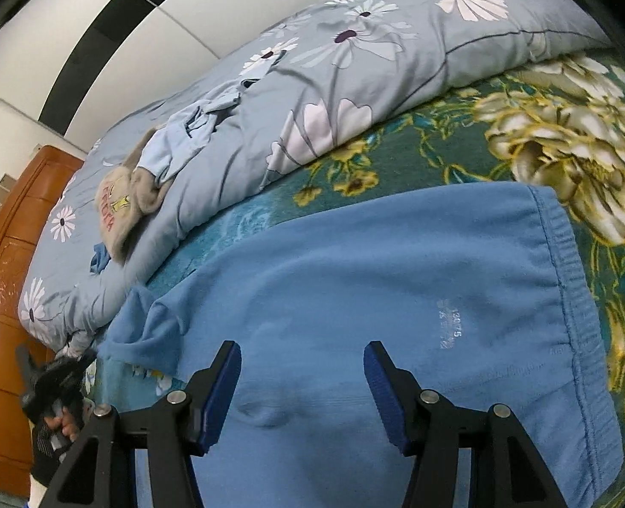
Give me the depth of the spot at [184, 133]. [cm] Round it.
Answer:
40 centimetres
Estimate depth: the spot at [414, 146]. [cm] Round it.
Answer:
21 centimetres
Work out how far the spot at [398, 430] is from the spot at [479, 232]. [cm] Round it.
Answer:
13 centimetres
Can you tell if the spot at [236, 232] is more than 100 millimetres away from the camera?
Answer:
yes
